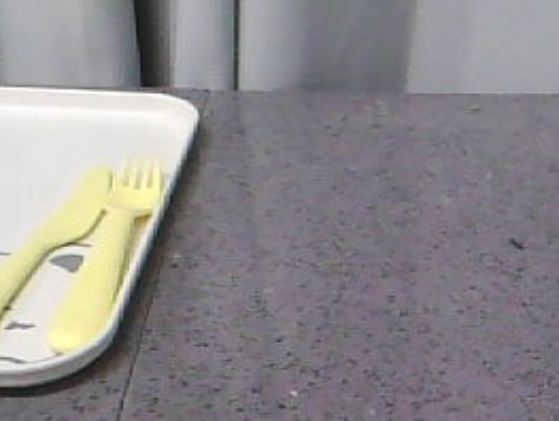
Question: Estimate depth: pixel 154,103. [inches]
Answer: 24.5 inches.

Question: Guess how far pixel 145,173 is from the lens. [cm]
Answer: 54.8 centimetres.

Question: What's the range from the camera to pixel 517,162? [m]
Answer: 0.578 metres.

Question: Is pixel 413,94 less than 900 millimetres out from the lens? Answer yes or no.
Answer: Yes.

